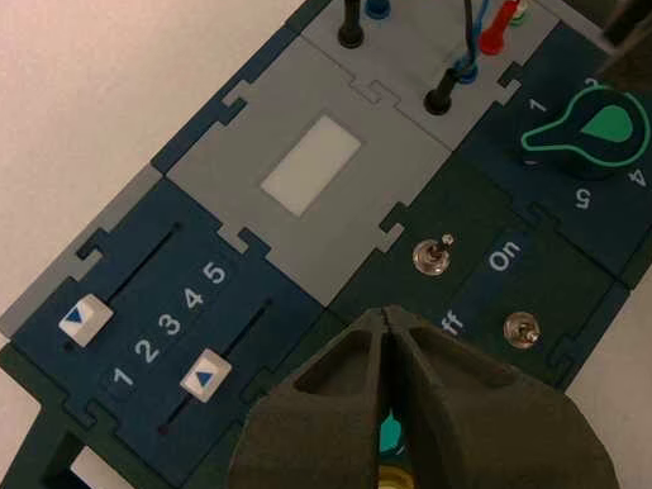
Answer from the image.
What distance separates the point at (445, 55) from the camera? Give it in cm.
28.0 cm
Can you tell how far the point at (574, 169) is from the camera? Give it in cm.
26.3 cm
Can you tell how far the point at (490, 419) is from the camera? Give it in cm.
7.8 cm
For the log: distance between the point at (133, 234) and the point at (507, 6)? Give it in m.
0.213 m
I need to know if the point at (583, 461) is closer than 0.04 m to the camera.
Nope
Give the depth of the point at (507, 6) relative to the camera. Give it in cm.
26.7 cm
